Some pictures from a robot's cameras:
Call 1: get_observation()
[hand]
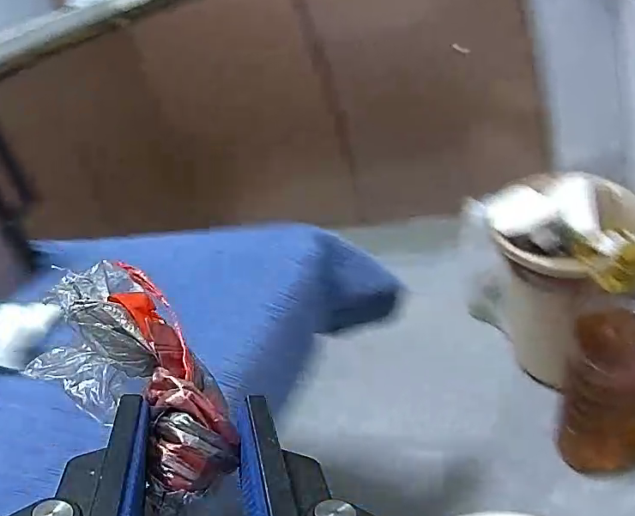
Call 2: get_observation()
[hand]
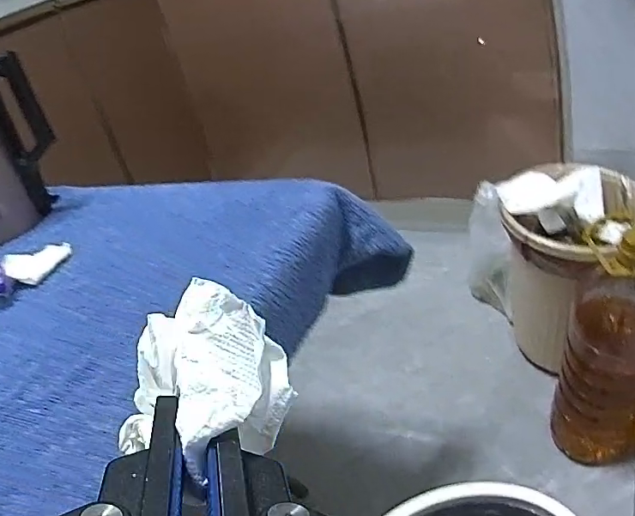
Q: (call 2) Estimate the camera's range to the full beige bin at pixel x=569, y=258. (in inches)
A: 26.8
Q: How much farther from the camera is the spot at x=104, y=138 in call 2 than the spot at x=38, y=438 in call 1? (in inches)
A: 26.2
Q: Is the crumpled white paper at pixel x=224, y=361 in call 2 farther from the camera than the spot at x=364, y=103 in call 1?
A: No
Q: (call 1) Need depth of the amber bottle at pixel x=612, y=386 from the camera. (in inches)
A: 23.1
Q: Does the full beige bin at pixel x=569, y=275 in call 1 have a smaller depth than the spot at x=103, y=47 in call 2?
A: Yes
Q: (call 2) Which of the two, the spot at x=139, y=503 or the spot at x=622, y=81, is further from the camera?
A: spot at x=622, y=81
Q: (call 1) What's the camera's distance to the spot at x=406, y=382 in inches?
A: 37.4
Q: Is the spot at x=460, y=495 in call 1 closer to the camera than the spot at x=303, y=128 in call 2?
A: Yes
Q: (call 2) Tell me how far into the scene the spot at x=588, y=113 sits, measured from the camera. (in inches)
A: 32.2
